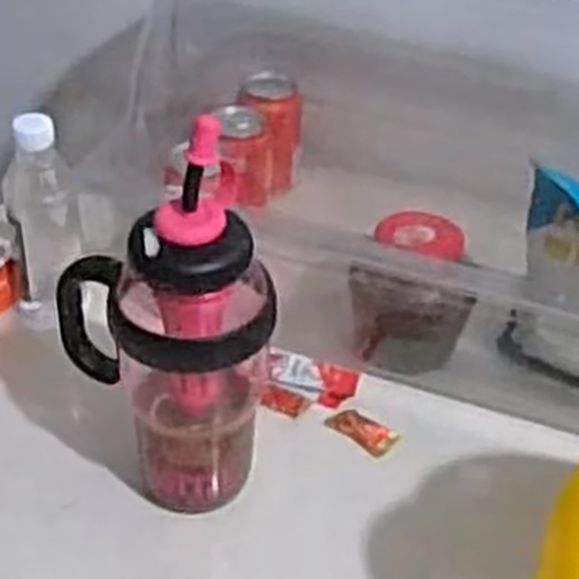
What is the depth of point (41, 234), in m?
0.915
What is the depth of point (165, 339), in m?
0.732
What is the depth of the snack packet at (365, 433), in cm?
90.1
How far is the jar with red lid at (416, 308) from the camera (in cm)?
93.7
